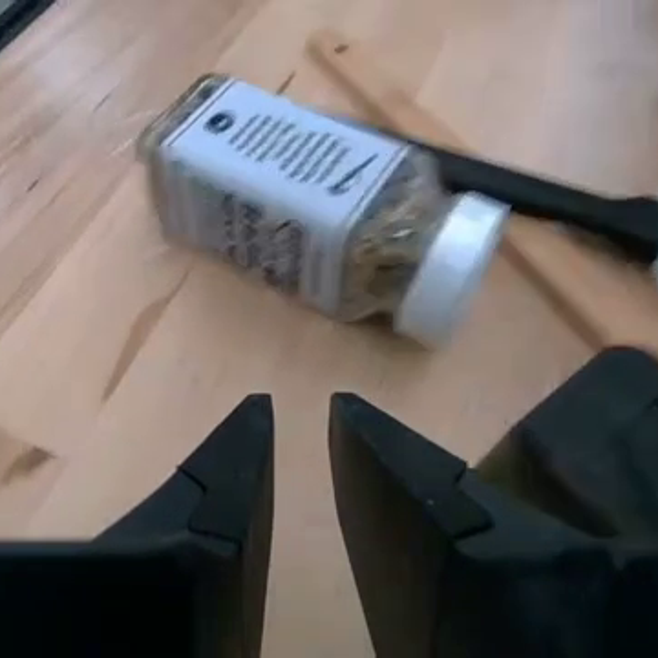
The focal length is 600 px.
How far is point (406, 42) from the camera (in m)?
0.27
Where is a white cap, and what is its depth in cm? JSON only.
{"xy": [452, 271], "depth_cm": 15.5}
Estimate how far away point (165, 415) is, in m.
0.18
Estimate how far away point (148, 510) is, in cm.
6.5
